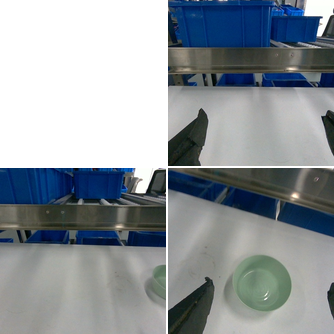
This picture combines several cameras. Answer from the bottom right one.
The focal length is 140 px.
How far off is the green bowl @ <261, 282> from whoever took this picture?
316 millimeters.
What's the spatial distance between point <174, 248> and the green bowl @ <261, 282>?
222 millimeters.
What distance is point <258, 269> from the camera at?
329 millimeters.
